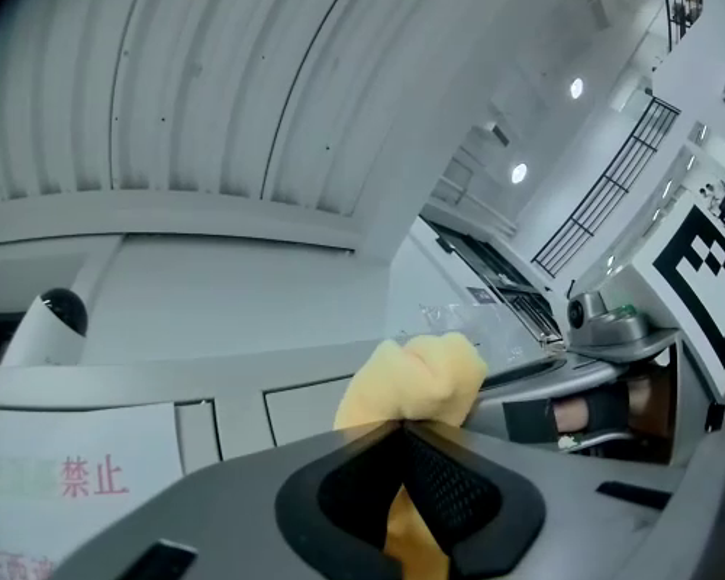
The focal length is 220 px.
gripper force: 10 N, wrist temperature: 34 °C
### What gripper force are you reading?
10 N.

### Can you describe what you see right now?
My gripper is holding a soft yellow item in a white and grey room, with a sign with red characters at the lower left, a railing and ceiling lights at the upper right, and a black and white marker at the right edge.

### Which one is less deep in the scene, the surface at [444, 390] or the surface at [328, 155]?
The surface at [444, 390].

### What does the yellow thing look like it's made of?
Soft, fuzzy fabric or plush.

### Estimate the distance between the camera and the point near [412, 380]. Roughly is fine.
Approx. 9 cm.

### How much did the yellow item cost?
I can't tell that from the picture.

